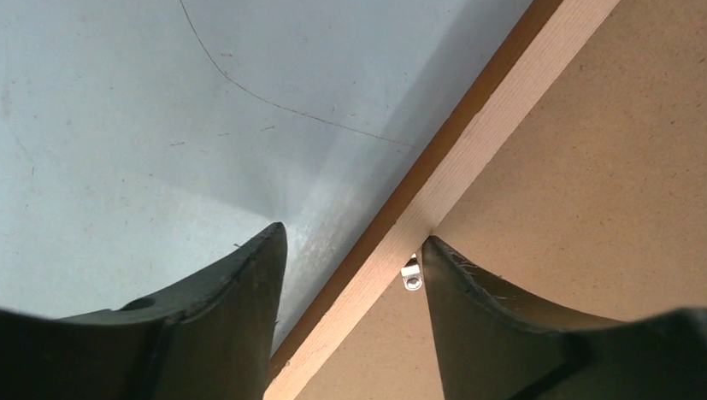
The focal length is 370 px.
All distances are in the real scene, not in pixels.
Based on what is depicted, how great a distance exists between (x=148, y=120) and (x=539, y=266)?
0.557 feet

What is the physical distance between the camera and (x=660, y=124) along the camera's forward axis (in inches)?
5.25

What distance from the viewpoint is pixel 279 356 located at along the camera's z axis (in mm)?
178

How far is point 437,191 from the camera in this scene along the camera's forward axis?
0.431ft

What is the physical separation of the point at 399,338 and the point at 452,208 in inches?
2.80

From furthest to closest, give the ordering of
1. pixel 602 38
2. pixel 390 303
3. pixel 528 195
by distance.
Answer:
pixel 390 303, pixel 528 195, pixel 602 38

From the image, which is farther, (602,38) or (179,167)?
(179,167)

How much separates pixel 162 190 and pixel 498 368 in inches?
5.36

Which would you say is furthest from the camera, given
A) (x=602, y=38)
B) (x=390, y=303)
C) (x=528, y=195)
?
(x=390, y=303)

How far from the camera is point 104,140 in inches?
5.48

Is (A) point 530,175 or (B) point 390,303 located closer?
(A) point 530,175

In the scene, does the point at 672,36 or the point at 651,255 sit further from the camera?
the point at 651,255

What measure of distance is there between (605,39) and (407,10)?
67mm

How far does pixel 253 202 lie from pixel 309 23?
72 mm

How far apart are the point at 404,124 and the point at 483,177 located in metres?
0.036

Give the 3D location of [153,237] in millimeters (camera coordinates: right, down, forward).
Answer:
(-86, 16, 158)

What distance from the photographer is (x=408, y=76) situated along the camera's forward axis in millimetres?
133

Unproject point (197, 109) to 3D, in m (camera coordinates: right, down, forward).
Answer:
(-0.058, -0.033, 0.136)

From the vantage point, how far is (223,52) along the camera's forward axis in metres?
0.128

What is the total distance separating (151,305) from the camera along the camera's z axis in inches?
3.13

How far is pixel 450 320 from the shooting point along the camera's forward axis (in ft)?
0.355

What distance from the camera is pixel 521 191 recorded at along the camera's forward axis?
143 mm

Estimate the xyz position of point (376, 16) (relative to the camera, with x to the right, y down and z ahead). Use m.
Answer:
(0.008, -0.062, 0.124)
